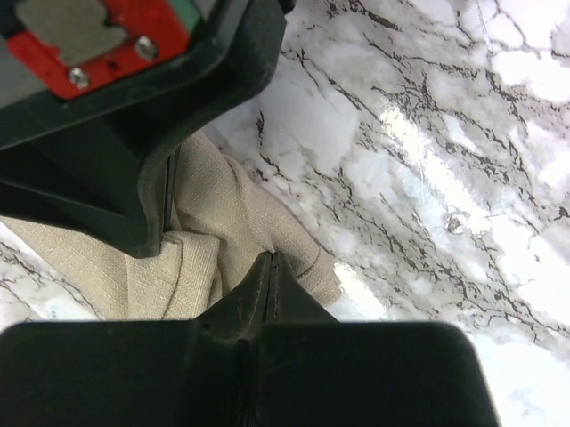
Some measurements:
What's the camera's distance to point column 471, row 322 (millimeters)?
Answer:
163mm
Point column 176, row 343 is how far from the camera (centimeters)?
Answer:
3.3cm
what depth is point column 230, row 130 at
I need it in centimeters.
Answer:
14.5cm
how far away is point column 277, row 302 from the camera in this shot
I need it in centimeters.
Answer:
9.1cm
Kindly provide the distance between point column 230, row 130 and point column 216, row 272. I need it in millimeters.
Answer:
62mm
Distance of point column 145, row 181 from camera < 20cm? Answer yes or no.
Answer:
yes
